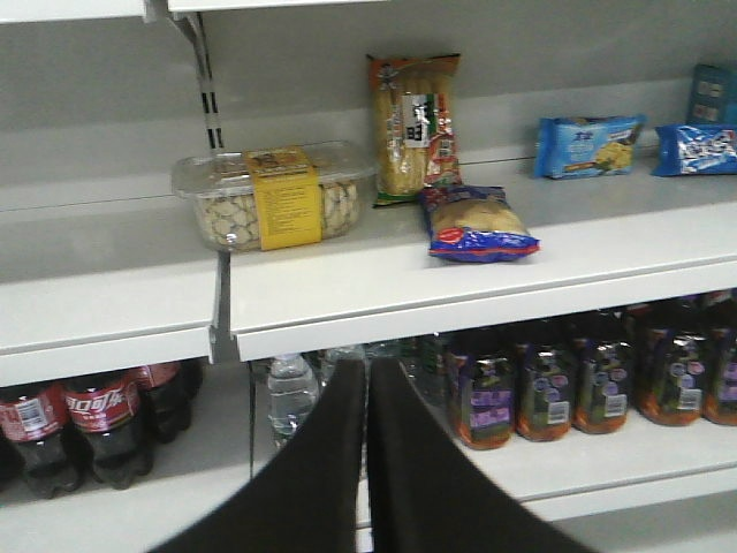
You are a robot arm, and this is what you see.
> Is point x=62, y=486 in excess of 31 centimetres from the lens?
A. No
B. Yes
B
